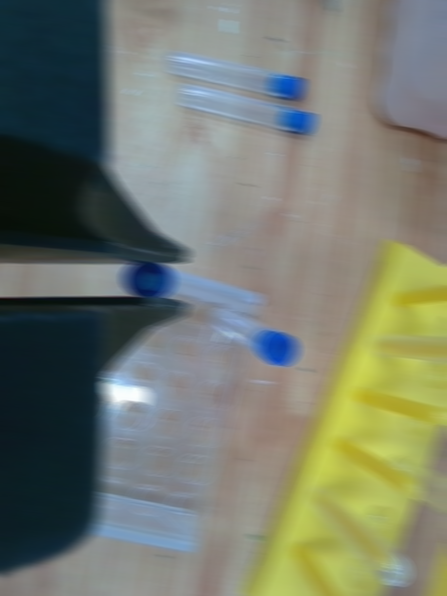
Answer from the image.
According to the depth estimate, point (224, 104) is 25 centimetres from the camera.
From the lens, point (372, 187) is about 27 centimetres away.
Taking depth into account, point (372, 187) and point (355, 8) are 13 centimetres apart.
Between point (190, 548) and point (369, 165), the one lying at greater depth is point (369, 165).
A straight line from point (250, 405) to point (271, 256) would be 9 centimetres long.
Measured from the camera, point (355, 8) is 28 centimetres away.
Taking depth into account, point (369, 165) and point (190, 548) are 26 centimetres apart.
